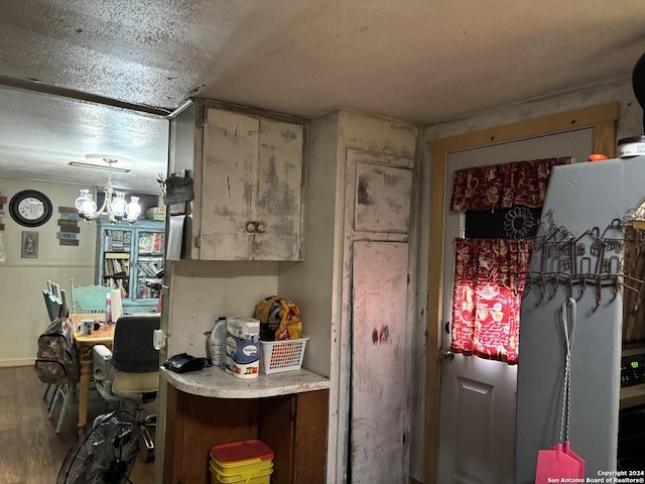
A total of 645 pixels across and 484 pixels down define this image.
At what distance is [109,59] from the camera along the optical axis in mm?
1948

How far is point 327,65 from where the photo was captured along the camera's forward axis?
76.3 inches

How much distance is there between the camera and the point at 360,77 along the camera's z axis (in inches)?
81.2

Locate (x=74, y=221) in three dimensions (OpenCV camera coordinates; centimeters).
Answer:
(-321, -27, 631)

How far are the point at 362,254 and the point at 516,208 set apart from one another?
2.62 ft

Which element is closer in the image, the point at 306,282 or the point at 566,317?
the point at 566,317

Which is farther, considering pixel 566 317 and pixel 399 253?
pixel 399 253

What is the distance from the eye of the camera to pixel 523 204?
2.30 m

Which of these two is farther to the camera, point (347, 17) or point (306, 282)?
point (306, 282)

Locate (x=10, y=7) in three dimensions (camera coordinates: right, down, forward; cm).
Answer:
(-98, -73, 153)

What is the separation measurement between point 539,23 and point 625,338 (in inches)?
39.5

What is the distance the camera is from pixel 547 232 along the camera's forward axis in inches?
62.2

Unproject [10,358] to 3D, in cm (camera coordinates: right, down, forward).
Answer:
(-377, 141, 590)

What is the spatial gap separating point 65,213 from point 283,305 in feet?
15.7

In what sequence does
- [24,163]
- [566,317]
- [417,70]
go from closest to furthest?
[566,317] → [417,70] → [24,163]

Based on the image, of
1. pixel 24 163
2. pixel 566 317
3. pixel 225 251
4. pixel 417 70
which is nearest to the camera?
pixel 566 317

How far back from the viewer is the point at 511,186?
7.71 feet

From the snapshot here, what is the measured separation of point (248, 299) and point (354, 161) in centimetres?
101

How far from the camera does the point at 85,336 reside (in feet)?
13.4

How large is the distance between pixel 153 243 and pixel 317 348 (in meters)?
4.52

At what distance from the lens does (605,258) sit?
4.73 ft

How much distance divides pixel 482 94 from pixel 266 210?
3.99ft

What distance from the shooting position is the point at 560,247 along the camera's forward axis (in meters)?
1.54
